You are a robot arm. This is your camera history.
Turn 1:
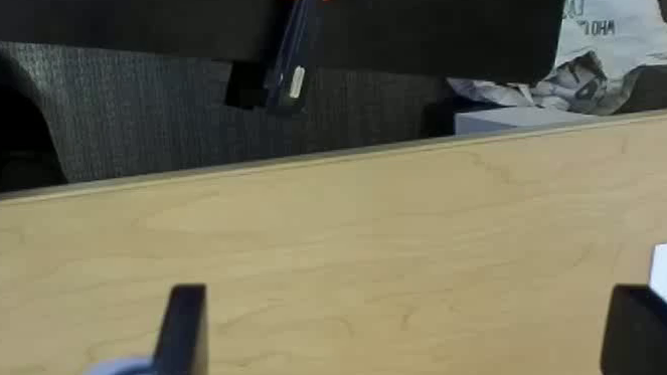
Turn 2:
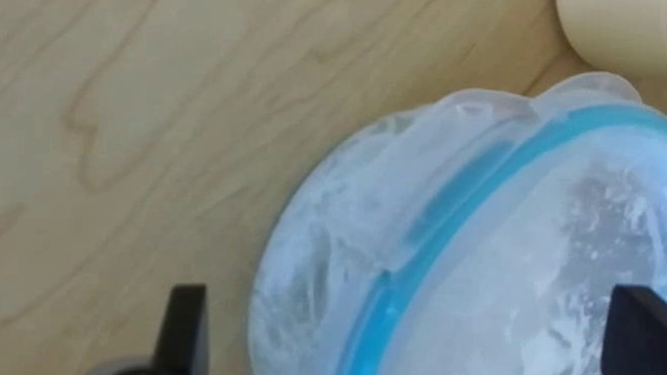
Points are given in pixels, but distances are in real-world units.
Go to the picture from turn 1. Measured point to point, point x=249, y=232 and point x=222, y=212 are 0.022 m apart.
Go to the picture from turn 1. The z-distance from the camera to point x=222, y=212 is 0.447 m.
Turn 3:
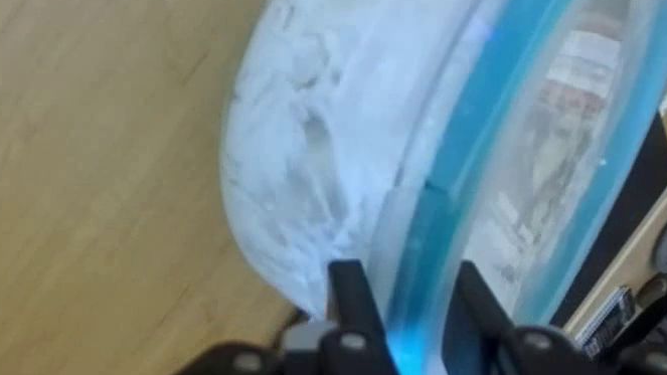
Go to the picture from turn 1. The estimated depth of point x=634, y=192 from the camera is 0.556 m.
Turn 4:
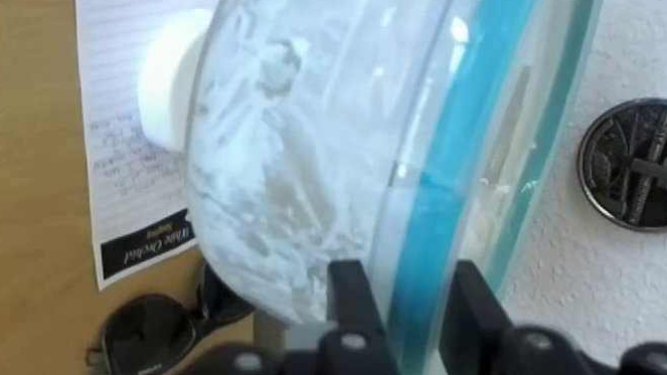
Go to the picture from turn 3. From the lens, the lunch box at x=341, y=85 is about 0.170 m away.
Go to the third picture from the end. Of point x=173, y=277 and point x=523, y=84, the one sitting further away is point x=523, y=84.
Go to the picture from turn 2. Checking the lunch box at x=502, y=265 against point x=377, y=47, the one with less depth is the lunch box at x=502, y=265.
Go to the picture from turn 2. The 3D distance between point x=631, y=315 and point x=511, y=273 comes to 0.065 m.
